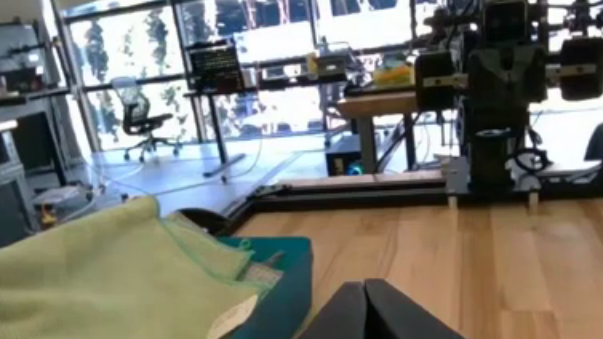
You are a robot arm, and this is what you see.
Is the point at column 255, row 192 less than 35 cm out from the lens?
No

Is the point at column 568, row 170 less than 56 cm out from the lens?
No

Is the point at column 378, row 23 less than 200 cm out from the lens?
No

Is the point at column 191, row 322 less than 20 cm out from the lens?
No

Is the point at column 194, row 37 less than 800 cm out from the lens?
Yes

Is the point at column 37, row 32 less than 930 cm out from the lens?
Yes

